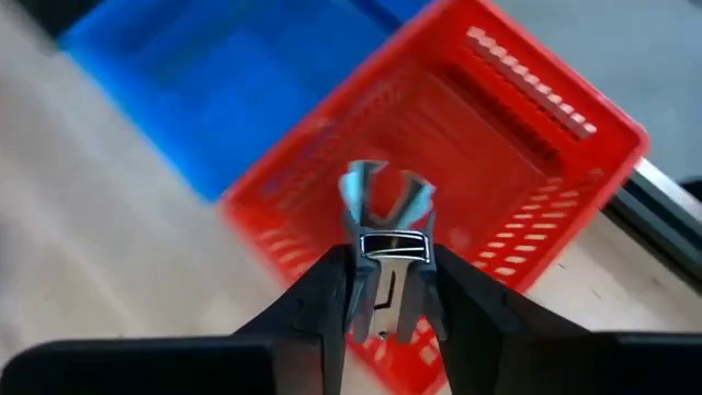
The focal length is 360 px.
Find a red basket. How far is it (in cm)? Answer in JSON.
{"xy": [462, 105], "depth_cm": 20.4}
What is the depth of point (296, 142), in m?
0.148
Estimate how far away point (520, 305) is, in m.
0.067
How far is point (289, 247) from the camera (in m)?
0.162
